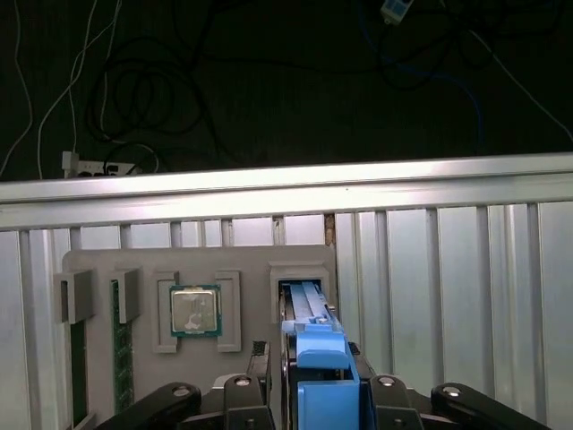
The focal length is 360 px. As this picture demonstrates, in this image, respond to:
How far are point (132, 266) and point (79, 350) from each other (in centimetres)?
7.4

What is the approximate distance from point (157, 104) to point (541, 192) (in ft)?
3.53

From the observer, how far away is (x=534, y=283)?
0.911ft

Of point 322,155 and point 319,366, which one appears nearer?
point 319,366

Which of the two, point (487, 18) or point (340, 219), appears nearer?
point (340, 219)

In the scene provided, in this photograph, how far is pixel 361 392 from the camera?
0.365ft

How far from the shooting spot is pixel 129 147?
3.612 ft

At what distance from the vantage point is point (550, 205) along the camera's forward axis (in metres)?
0.28

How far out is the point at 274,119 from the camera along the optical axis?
1.10 meters

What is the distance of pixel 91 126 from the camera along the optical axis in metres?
1.10

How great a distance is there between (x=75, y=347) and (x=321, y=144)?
0.94 meters

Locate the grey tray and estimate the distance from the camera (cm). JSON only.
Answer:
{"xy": [143, 264], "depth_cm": 26.7}

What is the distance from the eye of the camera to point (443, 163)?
0.27 meters

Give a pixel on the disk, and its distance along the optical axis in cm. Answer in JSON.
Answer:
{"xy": [315, 359], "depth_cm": 12.0}

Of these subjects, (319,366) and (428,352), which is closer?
(319,366)

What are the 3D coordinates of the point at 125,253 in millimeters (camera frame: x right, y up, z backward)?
(-123, -25, -269)

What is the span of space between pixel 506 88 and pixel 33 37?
1.50 meters

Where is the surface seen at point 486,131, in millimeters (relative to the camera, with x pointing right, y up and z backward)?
(633, 280, -1111)

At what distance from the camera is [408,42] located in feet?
3.61
